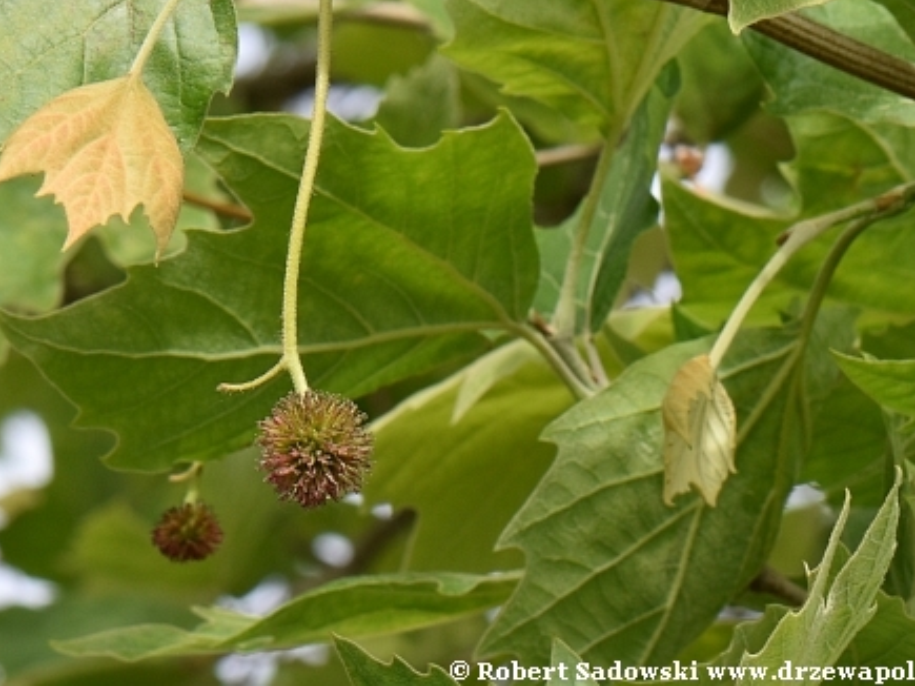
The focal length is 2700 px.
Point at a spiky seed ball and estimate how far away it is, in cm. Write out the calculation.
Location: (314, 447)
Edges: (297, 392), (331, 499)
Size in the image = sqrt((331 - 297)^2 + (499 - 392)^2) = 112 px
Real size ≈ 1.7 cm
Distance from the camera = focal length * real size / size in the image = 2700 * 1.7 / 112 = 41.0 cm
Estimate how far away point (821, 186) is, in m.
0.56
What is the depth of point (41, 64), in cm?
42.6
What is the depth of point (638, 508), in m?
0.47
